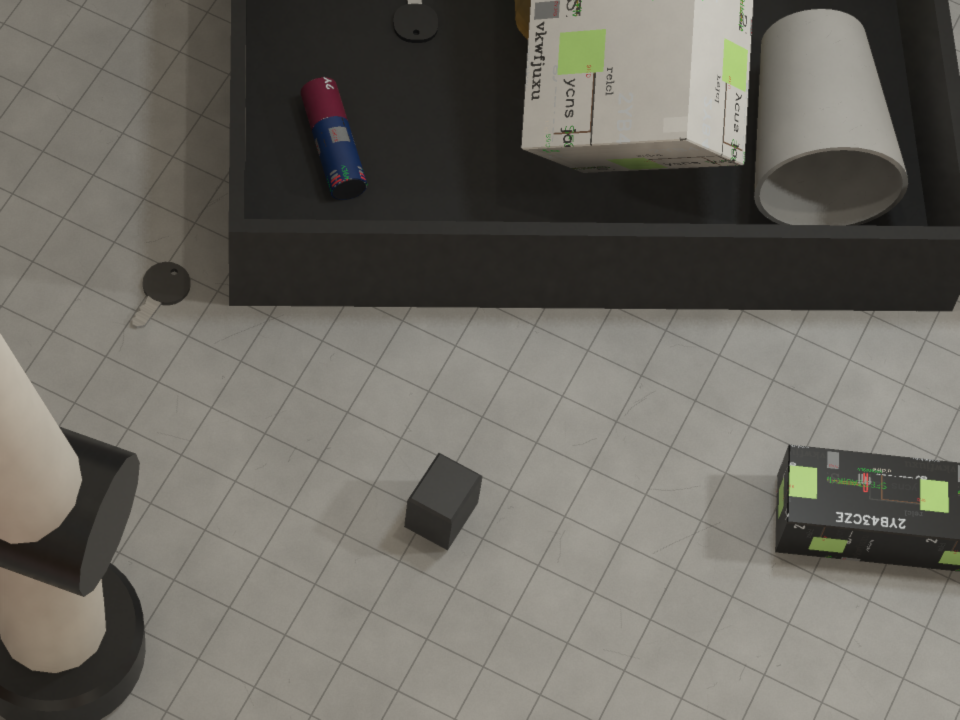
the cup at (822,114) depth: 1.45 m.
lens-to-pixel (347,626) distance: 1.37 m.
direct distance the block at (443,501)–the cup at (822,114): 0.30 m.
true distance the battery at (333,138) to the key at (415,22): 0.11 m.
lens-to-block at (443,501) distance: 1.37 m.
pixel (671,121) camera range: 1.39 m.
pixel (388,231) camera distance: 1.40 m.
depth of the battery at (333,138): 1.49 m.
